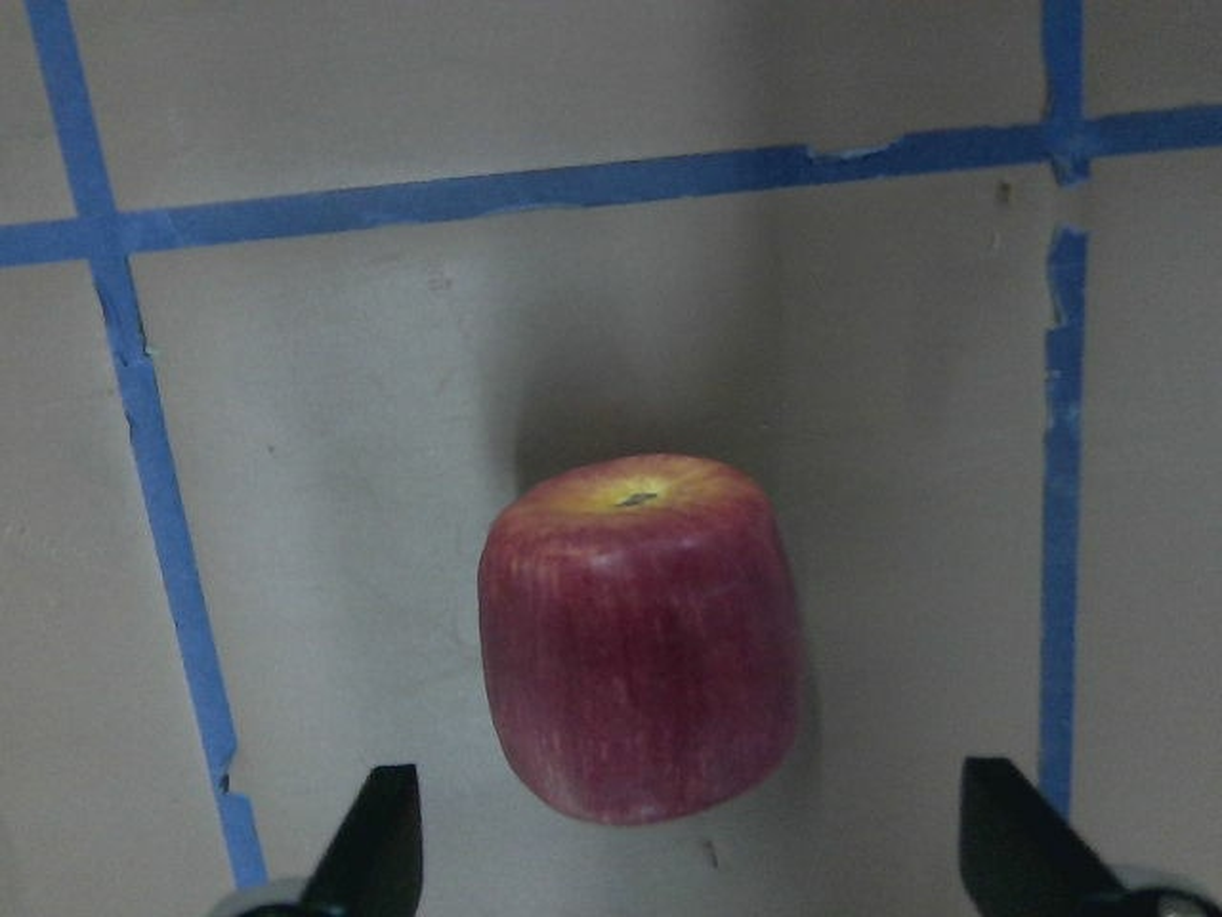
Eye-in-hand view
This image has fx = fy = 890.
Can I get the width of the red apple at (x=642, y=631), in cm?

6.8 cm

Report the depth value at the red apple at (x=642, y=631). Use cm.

17.1 cm

